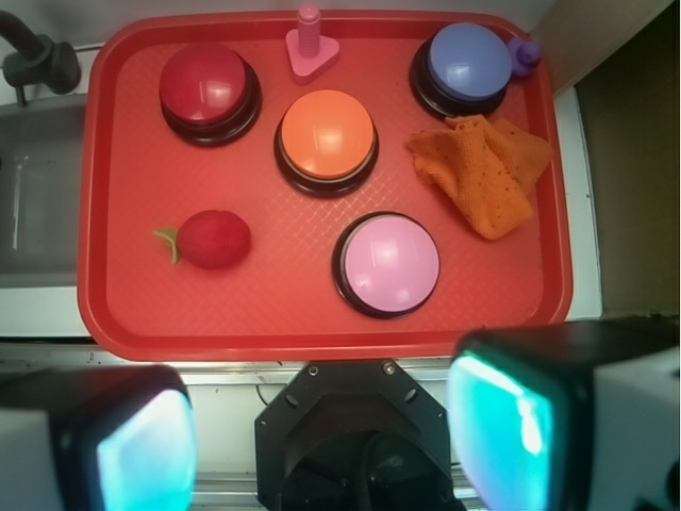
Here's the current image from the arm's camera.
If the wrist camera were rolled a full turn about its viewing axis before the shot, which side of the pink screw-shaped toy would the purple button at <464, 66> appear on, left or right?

right

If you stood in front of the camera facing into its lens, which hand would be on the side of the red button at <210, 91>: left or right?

right

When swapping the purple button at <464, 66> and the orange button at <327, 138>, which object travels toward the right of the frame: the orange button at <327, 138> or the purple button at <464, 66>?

the orange button

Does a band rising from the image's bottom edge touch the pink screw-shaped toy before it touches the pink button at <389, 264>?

no

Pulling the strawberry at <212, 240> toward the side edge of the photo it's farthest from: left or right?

right

